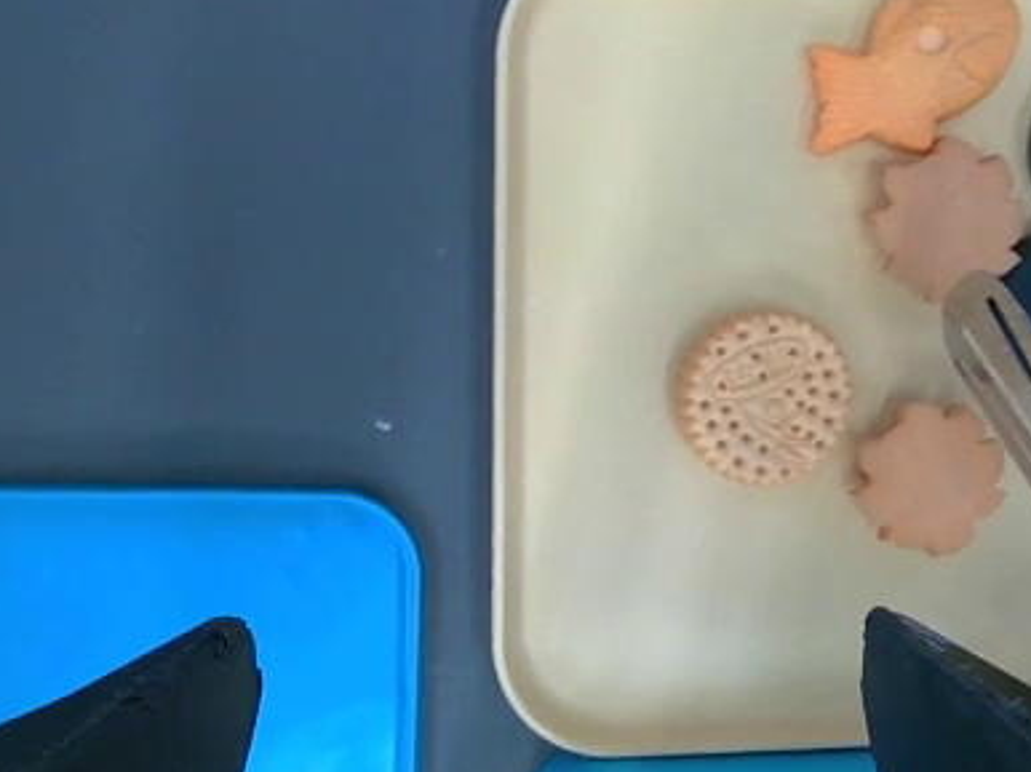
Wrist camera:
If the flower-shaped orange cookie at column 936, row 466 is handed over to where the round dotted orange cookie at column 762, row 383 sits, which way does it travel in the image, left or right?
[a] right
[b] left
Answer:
[b] left
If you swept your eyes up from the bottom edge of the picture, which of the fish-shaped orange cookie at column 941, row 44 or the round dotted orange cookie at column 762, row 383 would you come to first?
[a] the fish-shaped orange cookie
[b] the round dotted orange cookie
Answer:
[b] the round dotted orange cookie
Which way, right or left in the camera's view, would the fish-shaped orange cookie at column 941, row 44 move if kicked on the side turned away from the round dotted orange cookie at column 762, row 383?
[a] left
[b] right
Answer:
[a] left
